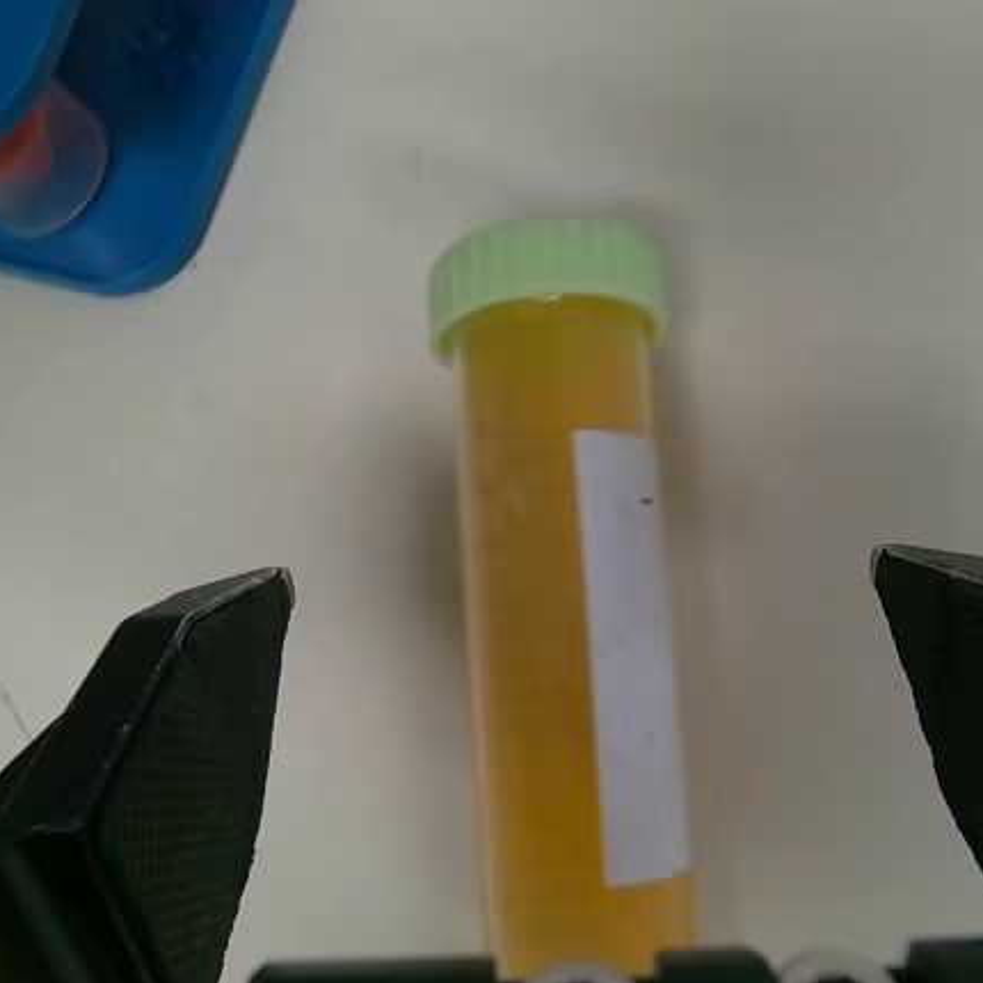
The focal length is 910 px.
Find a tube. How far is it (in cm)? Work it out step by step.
Position in the image: (570, 664)
Edges: (468, 605), (669, 596)
Span in the image = sqrt((669 - 468)**2 + (605 - 596)**2) = 201 px
True span ~ 2.7 cm
Distance from the camera = focal length * true span / span in the image = 910 * 2.7 / 201 = 12.2 cm
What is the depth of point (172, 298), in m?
0.161
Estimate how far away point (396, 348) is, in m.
0.153
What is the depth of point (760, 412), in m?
0.141
